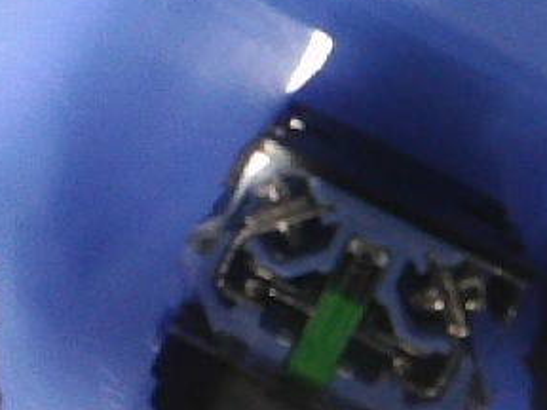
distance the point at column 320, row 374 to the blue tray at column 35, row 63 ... 6 centimeters
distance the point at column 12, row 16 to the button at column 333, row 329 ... 7 centimeters
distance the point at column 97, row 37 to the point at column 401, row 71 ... 4 centimeters
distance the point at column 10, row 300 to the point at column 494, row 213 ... 8 centimeters
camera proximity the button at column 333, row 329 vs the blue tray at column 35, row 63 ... The button
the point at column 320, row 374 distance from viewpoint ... 11 centimeters
